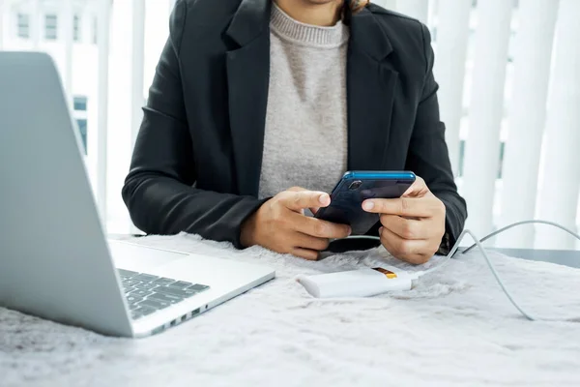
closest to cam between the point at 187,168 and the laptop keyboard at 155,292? the laptop keyboard at 155,292
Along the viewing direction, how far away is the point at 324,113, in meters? 1.481m
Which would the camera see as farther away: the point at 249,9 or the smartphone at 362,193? the point at 249,9
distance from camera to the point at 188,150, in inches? 57.0in
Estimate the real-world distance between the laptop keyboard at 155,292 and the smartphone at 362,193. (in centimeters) 27.5cm
